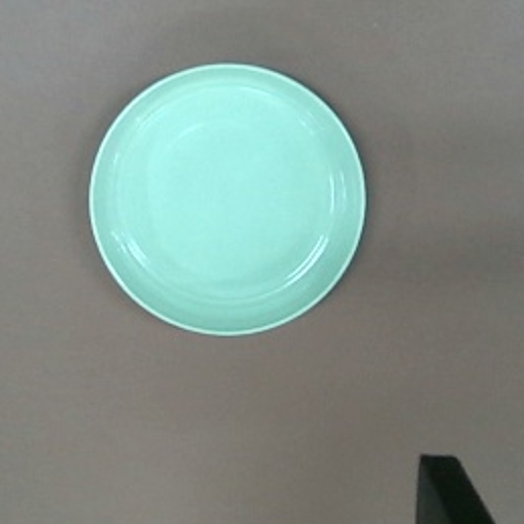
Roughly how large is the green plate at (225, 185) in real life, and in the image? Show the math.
True size ~ 20.0 cm
Edge pixels: (131, 295), (323, 103)
Size in the image = sqrt((323 - 131)**2 + (295 - 103)**2) = 272 px
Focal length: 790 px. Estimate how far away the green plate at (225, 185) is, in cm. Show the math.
Distance from the camera = focal length * true size / size in the image = 790 * 20.0 / 272 = 58.1 cm
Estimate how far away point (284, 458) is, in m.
0.632
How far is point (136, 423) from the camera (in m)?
0.626
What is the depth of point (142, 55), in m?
0.576
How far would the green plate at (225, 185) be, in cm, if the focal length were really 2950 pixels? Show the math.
Distance from the camera = focal length * true size / size in the image = 2950 * 20.0 / 272 = 216.9 cm
